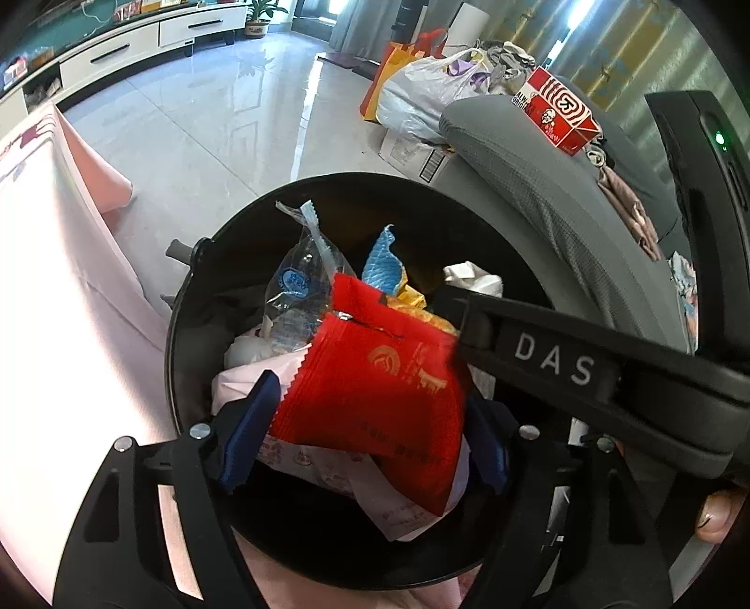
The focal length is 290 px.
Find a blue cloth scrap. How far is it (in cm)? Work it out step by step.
Position in the image: (384, 269)
Opposite edges: (370, 252), (402, 263)
Apparent span = √((402 - 370)² + (263 - 252)²) = 34 px
Actual span ≈ 1.8 cm
Depth = focal length × actual span / apparent span = 290 × 1.8 / 34 = 15.4 cm
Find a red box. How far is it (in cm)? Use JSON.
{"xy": [548, 102], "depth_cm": 42.5}
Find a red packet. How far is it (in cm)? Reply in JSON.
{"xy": [378, 385], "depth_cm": 10.2}
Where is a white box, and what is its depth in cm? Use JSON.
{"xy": [420, 161], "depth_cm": 80.1}
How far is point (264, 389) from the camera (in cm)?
9.5
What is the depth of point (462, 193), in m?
0.566
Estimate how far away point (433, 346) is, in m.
0.101
